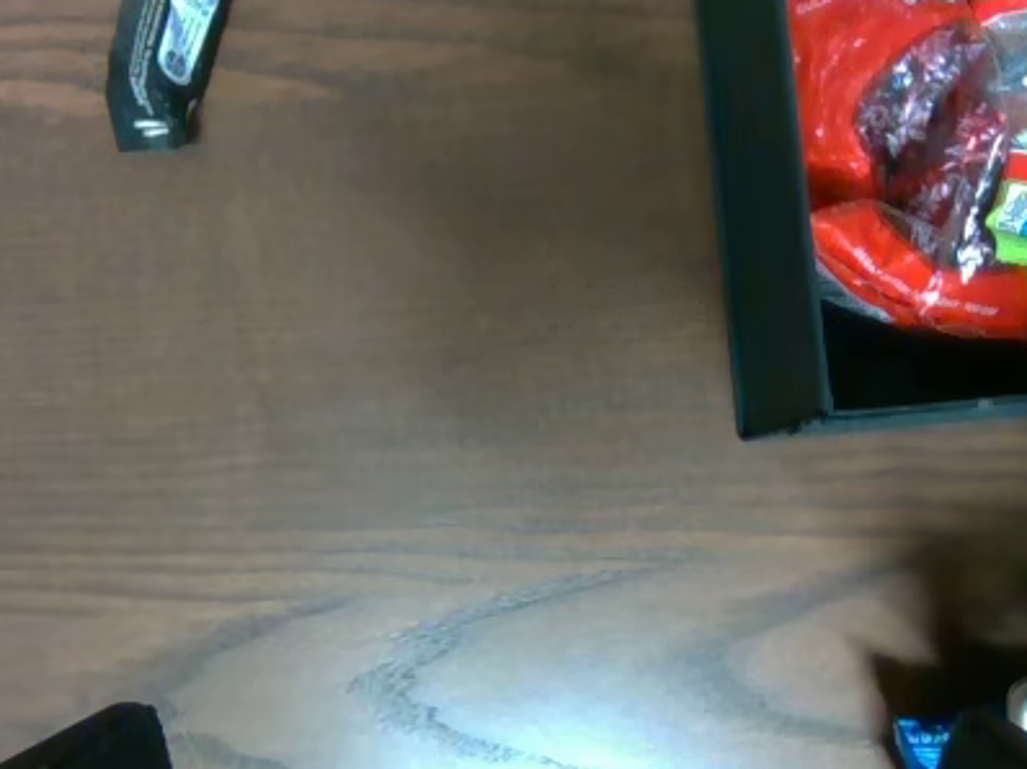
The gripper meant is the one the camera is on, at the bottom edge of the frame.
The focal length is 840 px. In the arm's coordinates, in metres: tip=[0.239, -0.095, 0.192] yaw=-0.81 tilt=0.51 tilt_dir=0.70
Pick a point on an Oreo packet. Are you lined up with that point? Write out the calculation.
Oreo packet: at (163, 91)
Spot straight below the gripper: (522, 586)
Gap right in the picture ≈ -0.124 m
Gap up in the picture ≈ 0.169 m
Picture right, in the arm's axes = (cos(yaw), sin(yaw)) = (cos(-0.81), sin(-0.81)) = (0.689, -0.724)
Picture up, in the arm's axes = (-sin(yaw), cos(yaw)) = (0.724, 0.689)
Move = gap right · picture right + gap up · picture up = -0.124 · (0.689, -0.724) + 0.169 · (0.724, 0.689) = (0.037, 0.206) m
New position = tip + move = (0.239, -0.095) + (0.037, 0.206) = (0.276, 0.111) m
Distance to move = √(0.037² + 0.206²) = 0.209 m
Lined up (within 0.02 m)? 0.209 ≥ 0.02, so no
